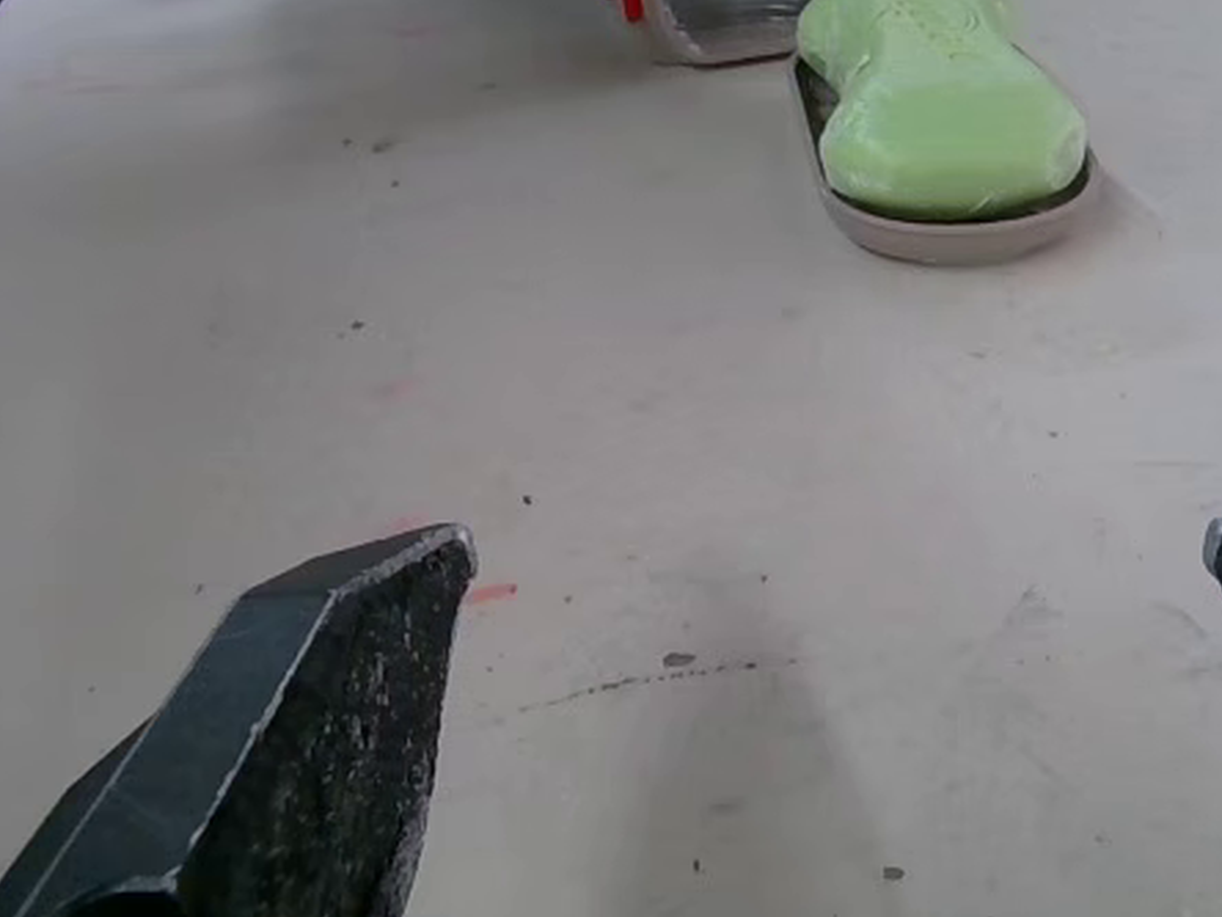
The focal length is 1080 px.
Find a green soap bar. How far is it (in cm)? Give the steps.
Position in the image: (948, 125)
Endpoints: (834, 112), (1039, 70)
Apparent size = sqrt((1039 - 834)^2 + (112 - 70)^2) = 209 px
Physical size: about 4.1 cm
Distance = focal length * physical size / apparent size = 1080 * 4.1 / 209 = 21.2 cm
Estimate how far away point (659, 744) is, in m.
0.13
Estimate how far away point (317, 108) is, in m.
0.28
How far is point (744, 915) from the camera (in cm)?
11.1
